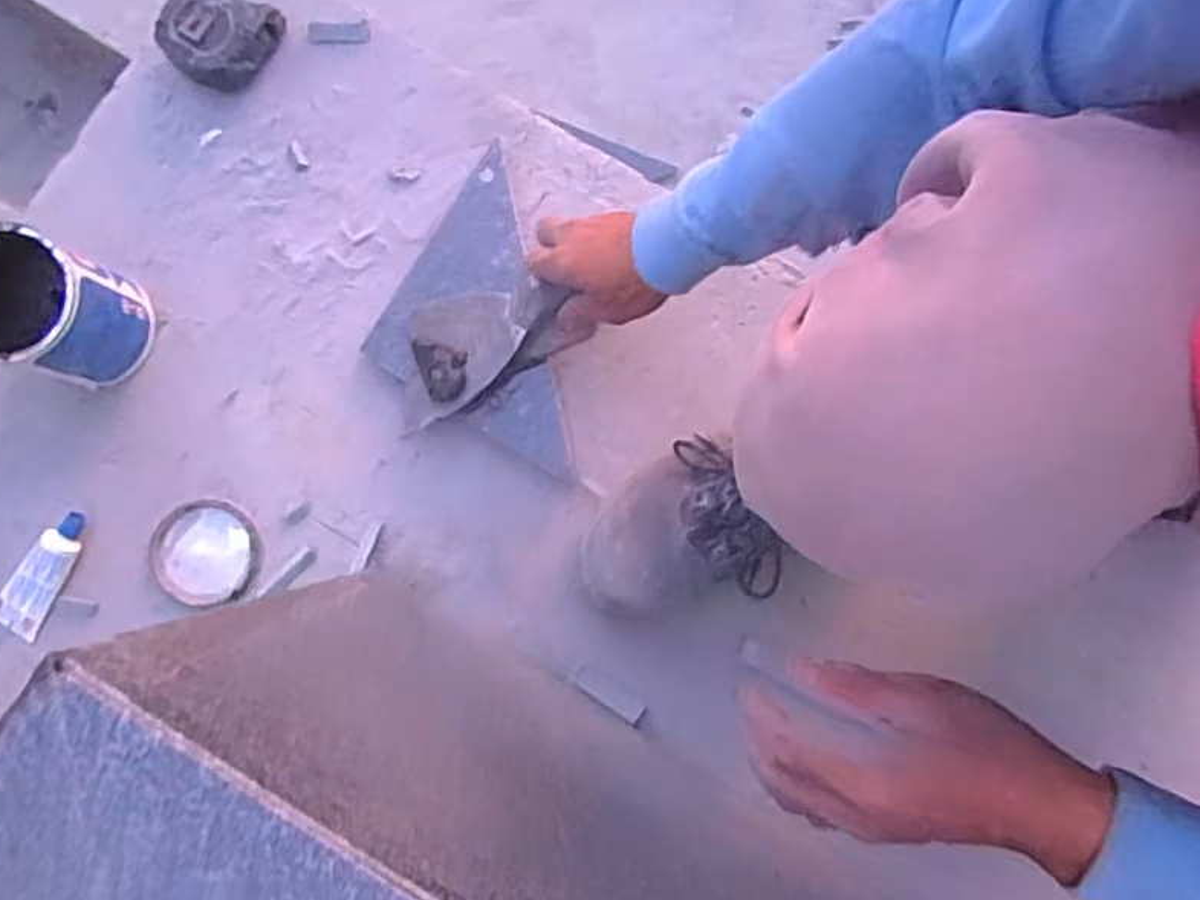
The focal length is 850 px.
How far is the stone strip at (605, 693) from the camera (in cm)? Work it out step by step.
Edges: (574, 670), (643, 720)
True size ~ 6.6 cm
Size in the image = sqrt((643 - 574)**2 + (720 - 670)**2) = 85 px
Distance = focal length * true size / size in the image = 850 * 6.6 / 85 = 66.0 cm
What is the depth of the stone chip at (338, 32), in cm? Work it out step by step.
Edges: (306, 34), (371, 31)
True size ~ 5.5 cm
Size in the image = sqrt((371 - 306)**2 + (34 - 31)**2) = 65 px
Distance = focal length * true size / size in the image = 850 * 5.5 / 65 = 71.9 cm
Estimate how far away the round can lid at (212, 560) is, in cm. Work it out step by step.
Edges: (148, 553), (262, 553)
True size ~ 9.4 cm
Size in the image = 262 - 148 = 114 px
Distance = focal length * true size / size in the image = 850 * 9.4 / 114 = 70.1 cm
